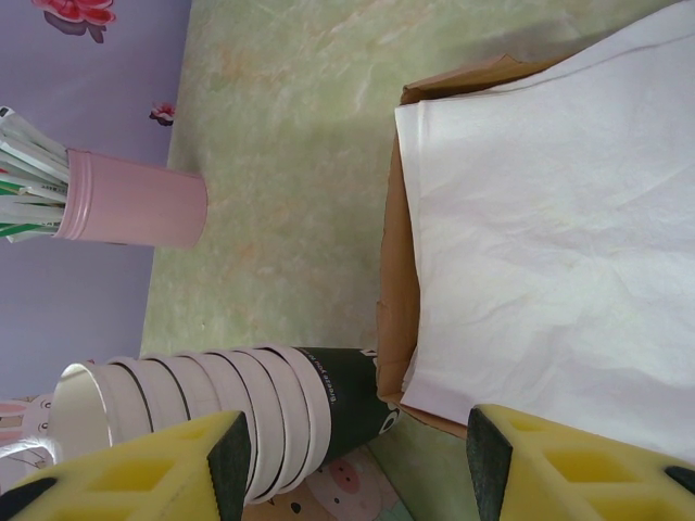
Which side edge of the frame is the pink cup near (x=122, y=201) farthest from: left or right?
Right.
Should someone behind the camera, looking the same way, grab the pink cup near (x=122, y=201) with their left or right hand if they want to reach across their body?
Right.
